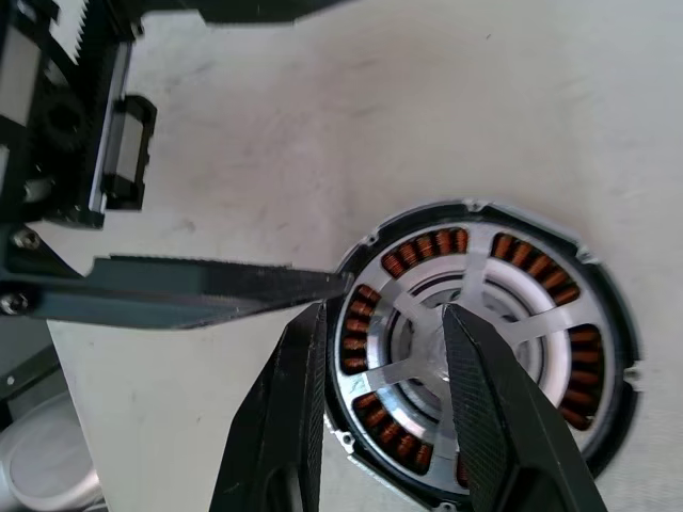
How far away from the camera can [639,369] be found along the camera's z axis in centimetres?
12.6

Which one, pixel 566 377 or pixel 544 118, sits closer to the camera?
pixel 566 377

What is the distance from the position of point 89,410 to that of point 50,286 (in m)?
0.138

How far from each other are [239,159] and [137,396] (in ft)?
0.376

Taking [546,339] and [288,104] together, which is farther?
[288,104]

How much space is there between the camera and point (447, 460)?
4.36 inches

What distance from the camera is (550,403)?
7.0 centimetres

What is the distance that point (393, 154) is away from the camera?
170 mm

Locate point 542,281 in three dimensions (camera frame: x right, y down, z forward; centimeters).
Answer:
(5.6, 0.7, 11.3)

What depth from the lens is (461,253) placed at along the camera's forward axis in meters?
0.121

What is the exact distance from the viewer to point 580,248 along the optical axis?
0.373ft

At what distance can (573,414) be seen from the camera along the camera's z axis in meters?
0.114

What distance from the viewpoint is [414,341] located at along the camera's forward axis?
0.122 m

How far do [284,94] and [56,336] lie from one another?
0.518ft

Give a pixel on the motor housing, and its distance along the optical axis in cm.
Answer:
[597, 427], 11.4 cm

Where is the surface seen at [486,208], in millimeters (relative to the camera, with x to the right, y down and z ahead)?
(43, -13, 121)

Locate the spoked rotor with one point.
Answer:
(503,321)

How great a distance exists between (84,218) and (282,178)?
3.59 inches

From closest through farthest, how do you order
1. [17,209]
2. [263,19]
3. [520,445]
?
1. [520,445]
2. [17,209]
3. [263,19]
